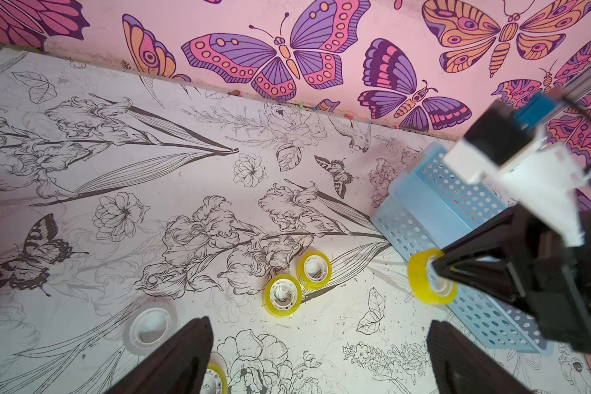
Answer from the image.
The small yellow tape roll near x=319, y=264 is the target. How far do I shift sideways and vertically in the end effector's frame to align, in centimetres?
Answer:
The gripper should go 0.3 centimetres to the left and 14.5 centimetres down.
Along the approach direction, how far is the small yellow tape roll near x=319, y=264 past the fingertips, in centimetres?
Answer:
20.4 centimetres along the approach axis.
